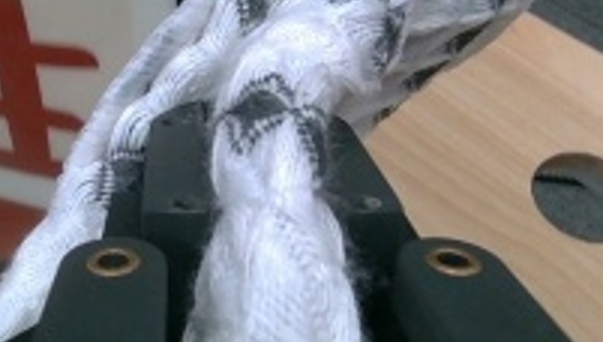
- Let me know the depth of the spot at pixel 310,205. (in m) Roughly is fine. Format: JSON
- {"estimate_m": 0.08}
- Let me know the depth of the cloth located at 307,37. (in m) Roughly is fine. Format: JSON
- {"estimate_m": 0.09}
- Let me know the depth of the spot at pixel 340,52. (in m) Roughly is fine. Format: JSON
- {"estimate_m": 0.09}
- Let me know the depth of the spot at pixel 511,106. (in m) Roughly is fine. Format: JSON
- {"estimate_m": 0.37}
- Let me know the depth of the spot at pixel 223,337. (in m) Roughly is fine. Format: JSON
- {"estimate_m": 0.07}
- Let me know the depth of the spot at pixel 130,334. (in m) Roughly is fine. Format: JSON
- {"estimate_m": 0.06}
